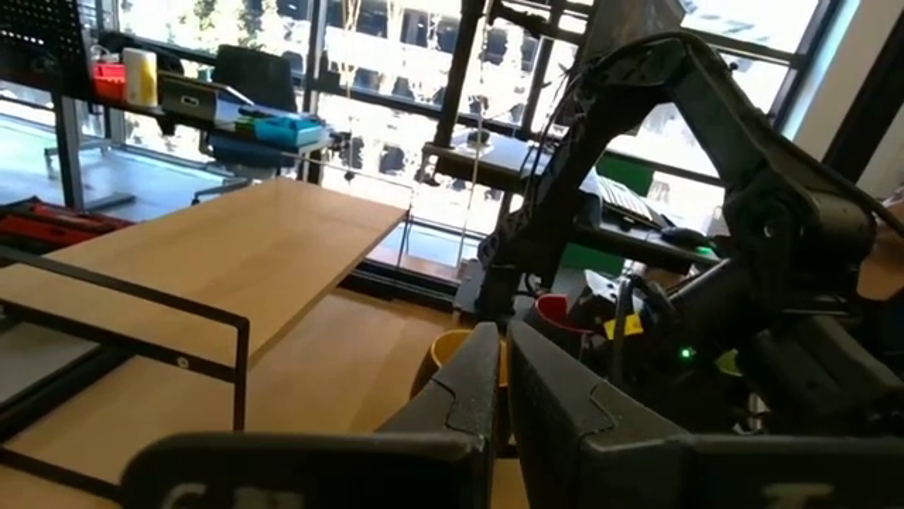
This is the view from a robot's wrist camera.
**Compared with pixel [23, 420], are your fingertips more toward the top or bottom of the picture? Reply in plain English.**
The fingertips are closer to the top edge than pixel [23, 420].

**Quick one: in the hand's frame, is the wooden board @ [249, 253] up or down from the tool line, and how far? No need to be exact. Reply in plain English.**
The gripper's vertical error to the wooden board @ [249, 253], expressed in its own frame, is 8 centimeters down.

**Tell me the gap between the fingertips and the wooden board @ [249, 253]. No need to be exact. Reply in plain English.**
The distance separating the wooden board @ [249, 253] from the fingertips is 37 centimeters.

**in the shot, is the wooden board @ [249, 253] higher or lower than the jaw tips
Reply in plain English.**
In the shot, the wooden board @ [249, 253] appears higher than the jaw tips.

